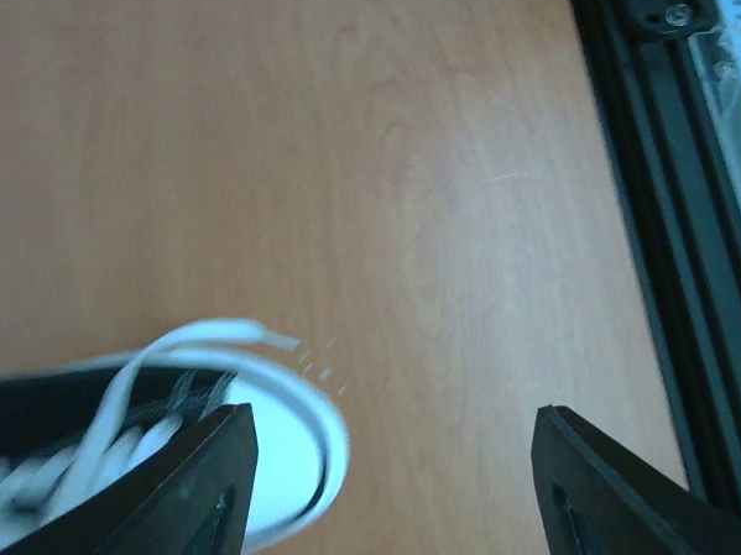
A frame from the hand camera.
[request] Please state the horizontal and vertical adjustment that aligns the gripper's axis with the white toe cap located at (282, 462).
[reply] Left 49 millimetres; down 98 millimetres.
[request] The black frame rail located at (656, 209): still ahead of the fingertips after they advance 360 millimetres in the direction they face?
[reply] No.
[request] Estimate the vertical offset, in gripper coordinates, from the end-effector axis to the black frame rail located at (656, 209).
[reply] Down 27 millimetres.
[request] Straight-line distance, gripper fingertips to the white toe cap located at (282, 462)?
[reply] Around 137 millimetres.
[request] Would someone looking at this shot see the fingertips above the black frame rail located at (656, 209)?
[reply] No.
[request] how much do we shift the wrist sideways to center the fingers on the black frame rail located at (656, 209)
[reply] Right 167 millimetres.
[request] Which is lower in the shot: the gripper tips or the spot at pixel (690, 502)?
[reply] The spot at pixel (690, 502).
